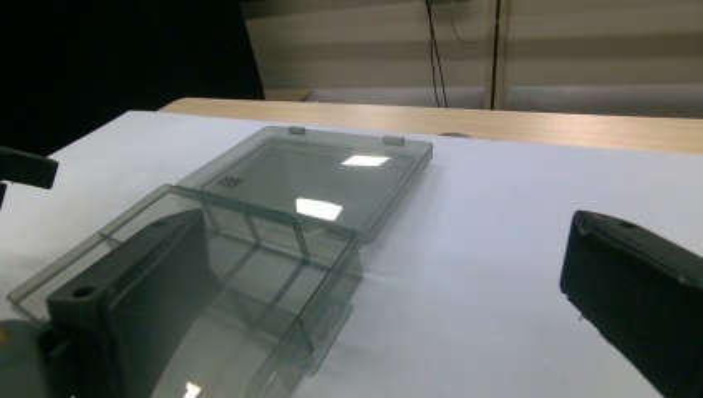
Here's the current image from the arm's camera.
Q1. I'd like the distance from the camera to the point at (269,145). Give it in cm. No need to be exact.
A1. approx. 41 centimeters

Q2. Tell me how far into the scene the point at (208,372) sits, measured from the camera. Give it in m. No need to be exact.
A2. approx. 0.21 meters

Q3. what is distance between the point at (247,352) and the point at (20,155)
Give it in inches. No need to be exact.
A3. approx. 9 inches

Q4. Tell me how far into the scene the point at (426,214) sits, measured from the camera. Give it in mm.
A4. approx. 286 millimeters

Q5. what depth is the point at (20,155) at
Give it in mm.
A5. approx. 270 millimeters

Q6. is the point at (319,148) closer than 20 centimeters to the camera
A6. no

